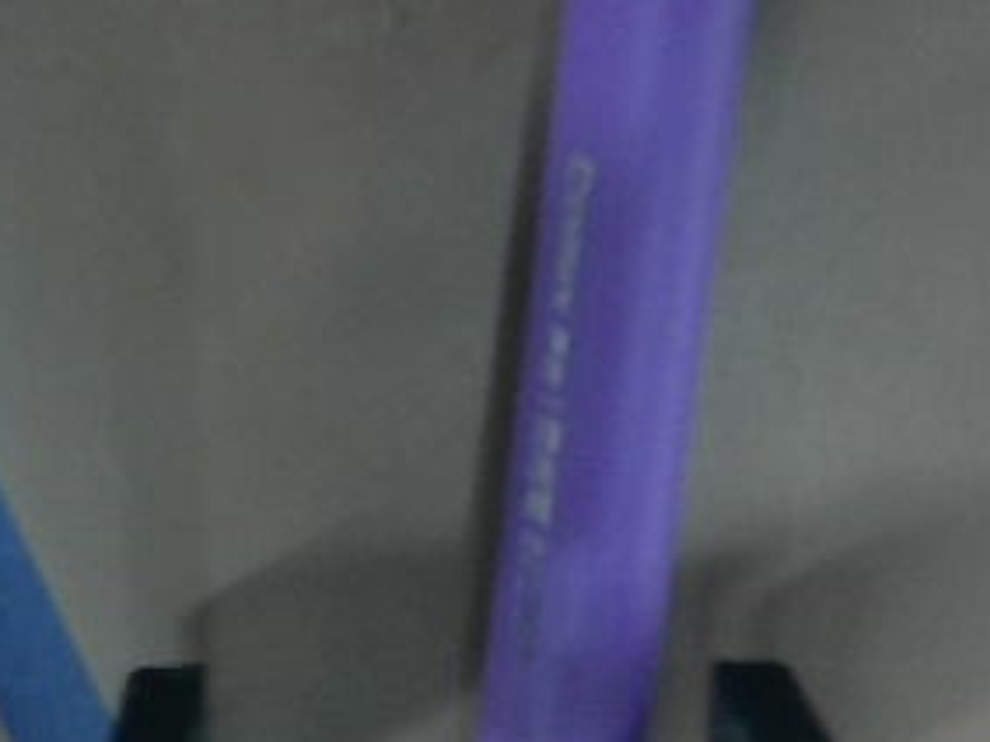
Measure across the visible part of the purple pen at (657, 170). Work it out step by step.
Actual span ≈ 1.5 cm
Edge pixels: (548, 157), (725, 178)
Span in pixels = √((725 - 548)² + (178 - 157)²) = 178 px
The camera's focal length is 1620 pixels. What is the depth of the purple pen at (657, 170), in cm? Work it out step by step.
Depth = focal length · actual span / span in pixels = 1620 · 1.5 / 178 = 13.7 cm
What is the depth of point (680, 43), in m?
0.14
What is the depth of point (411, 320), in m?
0.15
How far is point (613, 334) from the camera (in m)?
0.14
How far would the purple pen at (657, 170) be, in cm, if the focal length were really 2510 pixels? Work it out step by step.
Depth = focal length · actual span / span in pixels = 2510 · 1.5 / 178 = 21.2 cm
